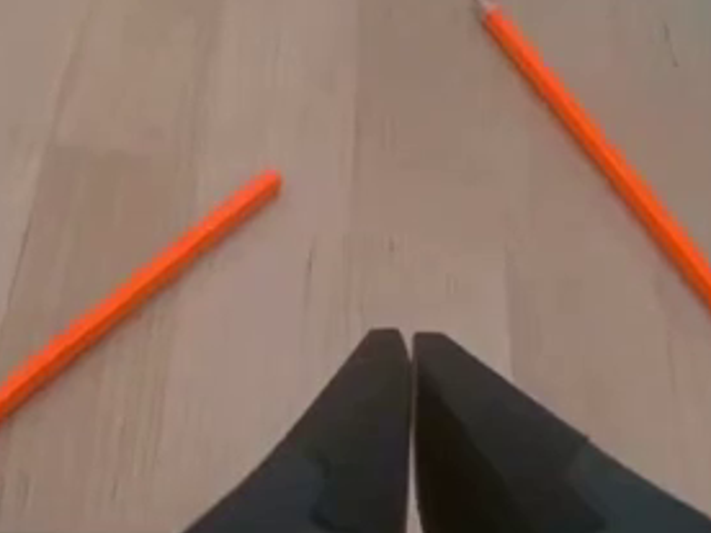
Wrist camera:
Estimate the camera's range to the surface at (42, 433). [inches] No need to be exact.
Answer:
Roughly 8in.
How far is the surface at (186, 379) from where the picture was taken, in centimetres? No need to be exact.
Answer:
23cm from the camera.
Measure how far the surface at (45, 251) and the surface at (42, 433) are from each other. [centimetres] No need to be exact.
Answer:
Just about 5cm.
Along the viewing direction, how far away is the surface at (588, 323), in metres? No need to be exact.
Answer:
That's 0.25m.
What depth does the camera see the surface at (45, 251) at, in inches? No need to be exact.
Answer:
9in, roughly.
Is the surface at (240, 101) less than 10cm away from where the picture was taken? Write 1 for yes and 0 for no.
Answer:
0
